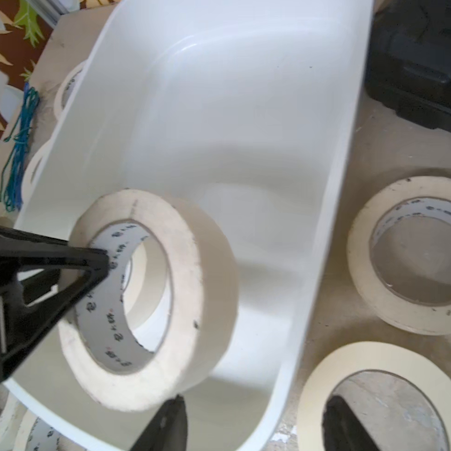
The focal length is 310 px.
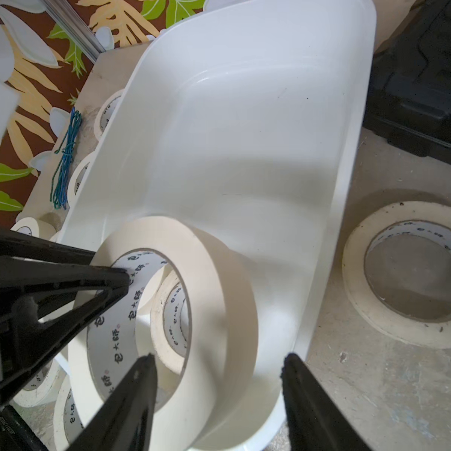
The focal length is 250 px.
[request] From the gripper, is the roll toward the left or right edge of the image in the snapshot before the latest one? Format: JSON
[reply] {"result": "right"}
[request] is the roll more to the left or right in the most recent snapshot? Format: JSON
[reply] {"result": "right"}
